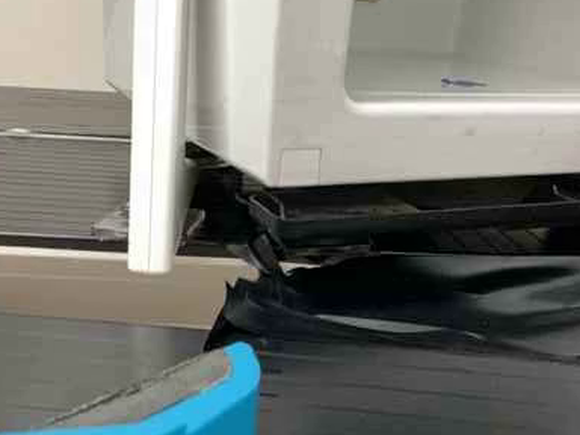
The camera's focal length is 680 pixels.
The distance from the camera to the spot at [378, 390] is 9.1in.
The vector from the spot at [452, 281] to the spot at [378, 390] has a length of 3.8in.
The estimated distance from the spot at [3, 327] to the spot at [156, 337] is 2.3in.
